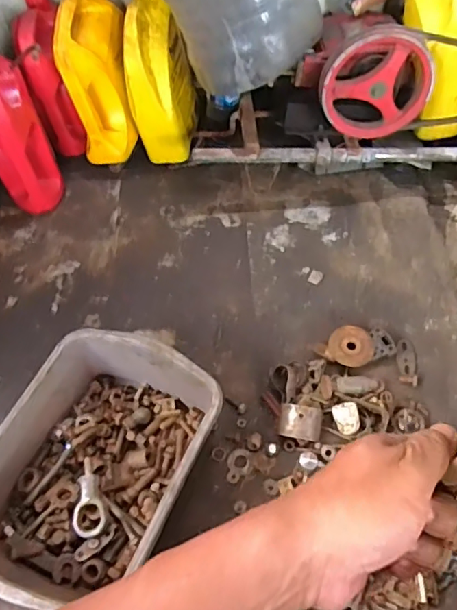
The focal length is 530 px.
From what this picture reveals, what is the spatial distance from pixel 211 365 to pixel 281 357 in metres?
0.117

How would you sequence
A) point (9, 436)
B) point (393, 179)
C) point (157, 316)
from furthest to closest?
point (393, 179) > point (157, 316) > point (9, 436)

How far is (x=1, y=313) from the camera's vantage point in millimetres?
930

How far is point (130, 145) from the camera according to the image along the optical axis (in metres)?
1.055

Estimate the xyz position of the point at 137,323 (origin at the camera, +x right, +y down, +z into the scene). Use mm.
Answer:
(-160, 32, 931)

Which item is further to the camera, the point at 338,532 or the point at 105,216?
the point at 105,216

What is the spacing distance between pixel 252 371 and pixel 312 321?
140 millimetres

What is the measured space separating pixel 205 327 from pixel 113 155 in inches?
16.21

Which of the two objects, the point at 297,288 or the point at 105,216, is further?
the point at 105,216

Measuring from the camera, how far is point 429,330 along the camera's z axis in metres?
0.868

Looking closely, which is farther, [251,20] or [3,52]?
[3,52]

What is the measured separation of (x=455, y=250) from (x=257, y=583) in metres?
0.857

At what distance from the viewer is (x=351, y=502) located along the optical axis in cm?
25.1

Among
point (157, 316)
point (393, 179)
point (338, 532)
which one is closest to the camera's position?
point (338, 532)

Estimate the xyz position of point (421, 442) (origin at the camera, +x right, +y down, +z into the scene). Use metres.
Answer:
(0.103, 0.073, 0.287)

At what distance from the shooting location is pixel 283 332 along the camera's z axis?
898 mm

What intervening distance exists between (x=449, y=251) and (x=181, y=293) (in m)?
0.491

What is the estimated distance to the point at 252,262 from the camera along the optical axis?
967 millimetres

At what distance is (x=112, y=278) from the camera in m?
0.975

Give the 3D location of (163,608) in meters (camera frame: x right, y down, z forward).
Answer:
(-0.028, 0.130, 0.232)

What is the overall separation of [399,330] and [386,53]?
0.440m

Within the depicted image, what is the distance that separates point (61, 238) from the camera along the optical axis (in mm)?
1022

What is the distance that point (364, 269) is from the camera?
37.10 inches
